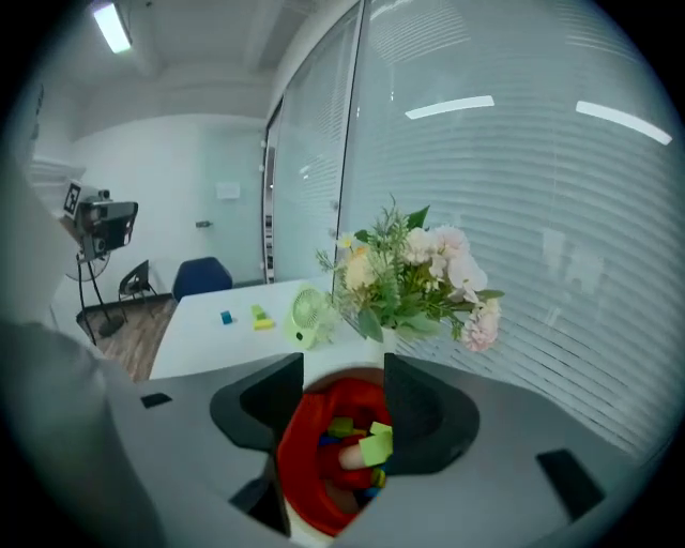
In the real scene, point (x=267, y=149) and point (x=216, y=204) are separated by 100 cm, point to point.
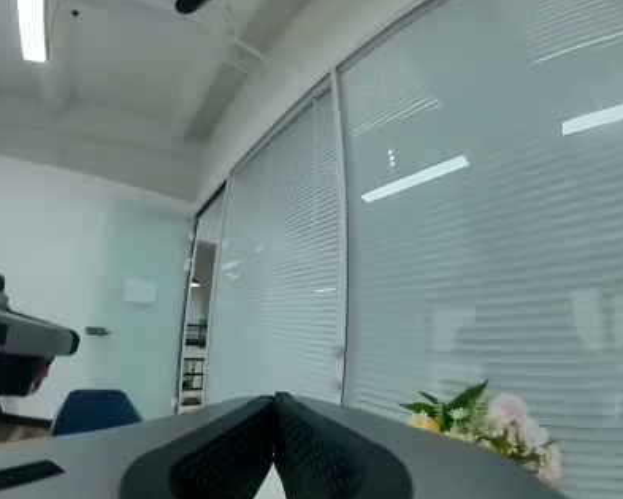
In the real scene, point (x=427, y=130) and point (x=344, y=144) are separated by 31 cm, point to point.
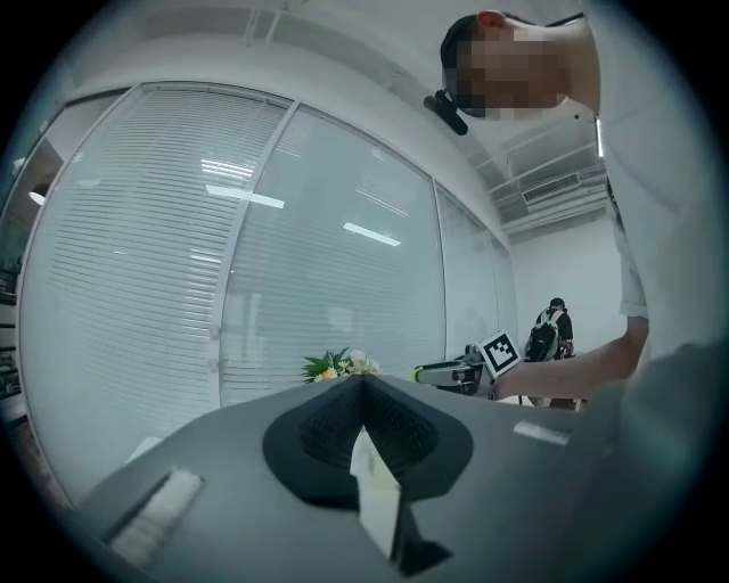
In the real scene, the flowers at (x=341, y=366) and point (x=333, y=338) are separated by 17 cm, point to point.
